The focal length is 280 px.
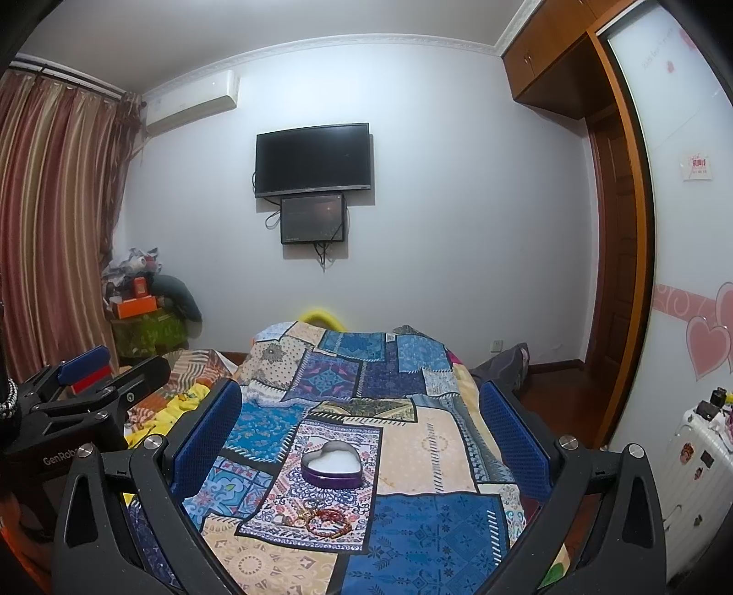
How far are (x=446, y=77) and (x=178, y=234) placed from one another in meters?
2.26

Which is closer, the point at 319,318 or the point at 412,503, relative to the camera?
the point at 412,503

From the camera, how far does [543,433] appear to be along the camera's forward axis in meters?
0.07

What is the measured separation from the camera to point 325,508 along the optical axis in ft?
1.09

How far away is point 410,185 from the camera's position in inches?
64.38

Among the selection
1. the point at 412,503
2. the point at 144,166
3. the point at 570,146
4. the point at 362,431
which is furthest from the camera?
the point at 144,166

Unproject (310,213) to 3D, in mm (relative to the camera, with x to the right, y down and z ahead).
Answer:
(-282, -540, 1634)

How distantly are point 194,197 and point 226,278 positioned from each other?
0.67 metres

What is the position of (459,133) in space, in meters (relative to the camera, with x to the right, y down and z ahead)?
(0.672, -1.114, 1.536)

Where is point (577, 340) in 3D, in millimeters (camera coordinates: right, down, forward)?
(1782, 310, 1772)

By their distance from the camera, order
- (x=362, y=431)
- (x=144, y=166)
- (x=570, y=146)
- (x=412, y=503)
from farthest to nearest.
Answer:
(x=144, y=166), (x=570, y=146), (x=362, y=431), (x=412, y=503)

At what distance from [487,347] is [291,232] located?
1516mm

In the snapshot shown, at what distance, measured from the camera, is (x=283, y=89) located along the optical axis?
5.020 ft

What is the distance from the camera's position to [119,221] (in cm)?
172.0

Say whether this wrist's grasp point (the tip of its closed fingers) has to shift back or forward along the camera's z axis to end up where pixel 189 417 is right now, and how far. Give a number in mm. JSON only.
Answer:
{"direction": "back", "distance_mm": 50}

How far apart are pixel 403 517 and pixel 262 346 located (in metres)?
0.80

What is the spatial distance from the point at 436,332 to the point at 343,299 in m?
0.66

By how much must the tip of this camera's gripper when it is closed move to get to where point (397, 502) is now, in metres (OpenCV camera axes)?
(0.060, 0.263, 0.214)

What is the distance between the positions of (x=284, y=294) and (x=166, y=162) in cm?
150.2

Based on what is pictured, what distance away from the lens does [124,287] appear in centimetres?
142.3

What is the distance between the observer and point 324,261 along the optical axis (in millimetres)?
1765

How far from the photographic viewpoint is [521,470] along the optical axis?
7.0 centimetres

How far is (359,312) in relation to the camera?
182.1cm

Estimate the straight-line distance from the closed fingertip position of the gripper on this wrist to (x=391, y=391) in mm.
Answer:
747

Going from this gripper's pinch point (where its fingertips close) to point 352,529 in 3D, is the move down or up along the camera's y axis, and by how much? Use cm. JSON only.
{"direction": "down", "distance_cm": 26.3}

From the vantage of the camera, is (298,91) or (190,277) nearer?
(298,91)
